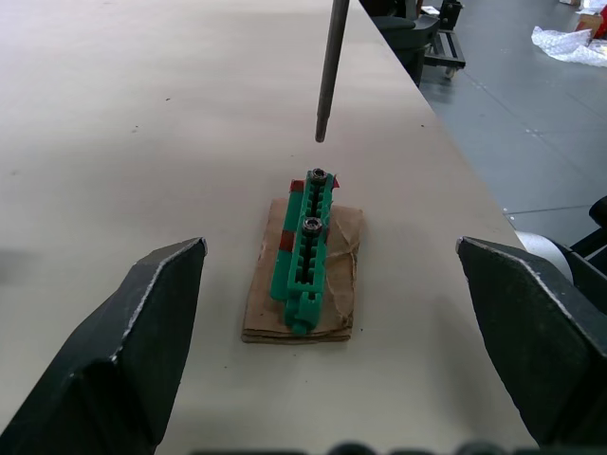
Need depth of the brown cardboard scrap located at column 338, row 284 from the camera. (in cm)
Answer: 10.0 cm.
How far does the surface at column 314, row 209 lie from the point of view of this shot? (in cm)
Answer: 10.8 cm.
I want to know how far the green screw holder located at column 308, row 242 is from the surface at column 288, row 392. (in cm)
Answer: 3.6 cm.
